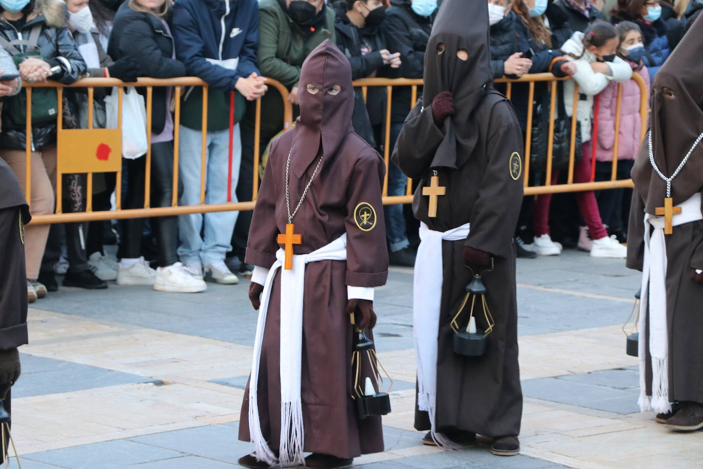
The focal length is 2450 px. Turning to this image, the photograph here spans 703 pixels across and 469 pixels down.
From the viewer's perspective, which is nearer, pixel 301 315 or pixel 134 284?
pixel 301 315

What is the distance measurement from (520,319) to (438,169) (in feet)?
20.2

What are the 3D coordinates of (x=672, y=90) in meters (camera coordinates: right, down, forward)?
(1.63, -0.73, 12.52)

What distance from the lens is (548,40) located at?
2289cm

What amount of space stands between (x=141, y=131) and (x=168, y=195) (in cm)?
80

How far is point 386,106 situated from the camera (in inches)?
834

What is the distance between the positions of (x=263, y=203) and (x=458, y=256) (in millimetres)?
1145

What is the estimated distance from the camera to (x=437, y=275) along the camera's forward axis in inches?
463

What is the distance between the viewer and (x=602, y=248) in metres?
23.5

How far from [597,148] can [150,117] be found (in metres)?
6.35

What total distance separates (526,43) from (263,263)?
11674mm

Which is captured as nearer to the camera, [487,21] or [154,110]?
[487,21]

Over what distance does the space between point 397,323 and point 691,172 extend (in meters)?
5.01

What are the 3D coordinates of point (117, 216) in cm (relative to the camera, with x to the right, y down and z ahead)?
(-177, -14, 1855)

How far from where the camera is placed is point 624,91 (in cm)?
2361

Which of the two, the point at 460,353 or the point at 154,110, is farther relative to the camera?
the point at 154,110

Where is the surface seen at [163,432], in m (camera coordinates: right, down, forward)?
(-0.89, 0.94, 11.62)

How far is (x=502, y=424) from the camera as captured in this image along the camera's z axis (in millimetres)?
11445

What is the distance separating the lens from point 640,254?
42.8 feet

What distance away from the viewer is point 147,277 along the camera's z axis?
762 inches

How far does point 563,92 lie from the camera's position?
23.1m

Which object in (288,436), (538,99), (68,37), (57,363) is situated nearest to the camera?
(288,436)

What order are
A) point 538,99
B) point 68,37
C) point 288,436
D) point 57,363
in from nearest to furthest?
point 288,436, point 57,363, point 68,37, point 538,99
